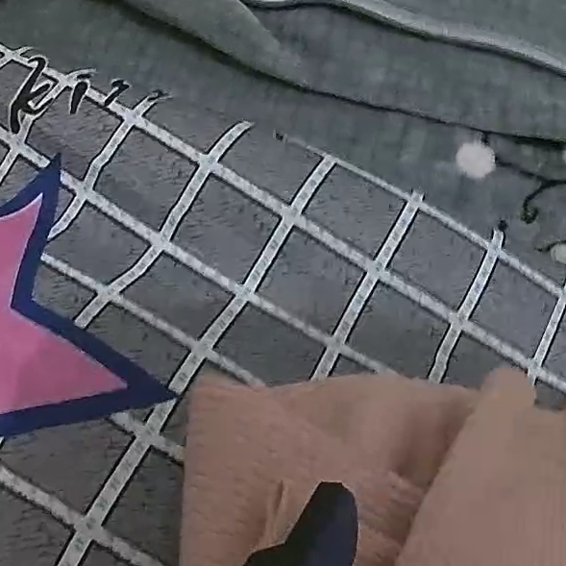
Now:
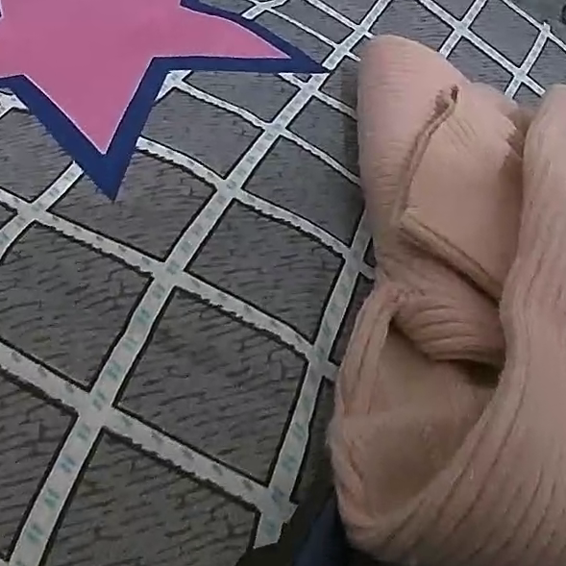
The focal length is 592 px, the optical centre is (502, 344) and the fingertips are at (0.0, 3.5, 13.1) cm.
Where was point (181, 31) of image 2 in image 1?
[0, 365]
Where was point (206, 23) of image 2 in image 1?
[31, 344]
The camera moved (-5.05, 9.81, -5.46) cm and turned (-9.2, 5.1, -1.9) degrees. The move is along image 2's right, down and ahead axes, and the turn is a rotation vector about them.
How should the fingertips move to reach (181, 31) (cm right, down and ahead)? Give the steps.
Match in image 1: (0, 365)
Lens distortion: too large to triangulate
Estimated depth ≈ 18.0 cm
Right of the camera ≈ -12.4 cm
Down from the camera ≈ -12.1 cm
From the fingertips = (right, down, depth) - fingertips = (-12.4, -12.1, 18.0) - (0.0, 3.5, 13.1) = (-12.4, -15.6, 4.9) cm
Between the fingers? no
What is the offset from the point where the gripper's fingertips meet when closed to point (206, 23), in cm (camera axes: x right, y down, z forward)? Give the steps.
Match in image 1: (31, 344)
Lens distortion: too large to triangulate
Estimated depth ≈ 18.9 cm
Right of the camera ≈ -11.8 cm
Down from the camera ≈ -12.8 cm
From the fingertips = (right, down, depth) - fingertips = (-11.8, -12.8, 18.9) - (0.0, 3.5, 13.1) = (-11.8, -16.3, 5.8) cm
Between the fingers? no
